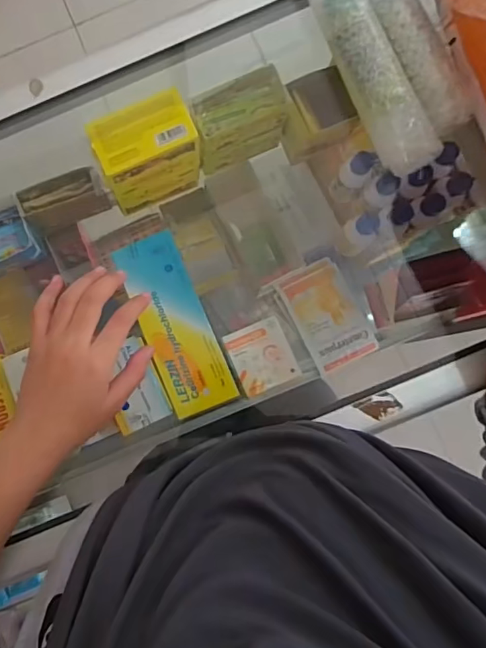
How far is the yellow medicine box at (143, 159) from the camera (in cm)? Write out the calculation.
Edge pixels: (101, 173), (198, 131)
Actual span ≈ 12.1 cm
Span in pixels = √((198 - 101)² + (173 - 131)²) = 106 px
Focal length ≈ 500 px
Depth = focal length · actual span / span in pixels = 500 · 12.1 / 106 = 57.1 cm
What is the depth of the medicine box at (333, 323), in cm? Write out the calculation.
Edge pixels: (304, 267), (354, 361)
Actual span ≈ 12.9 cm
Span in pixels = √((354 - 304)² + (361 - 267)²) = 106 px
Depth = focal length · actual span / span in pixels = 500 · 12.9 / 106 = 60.8 cm
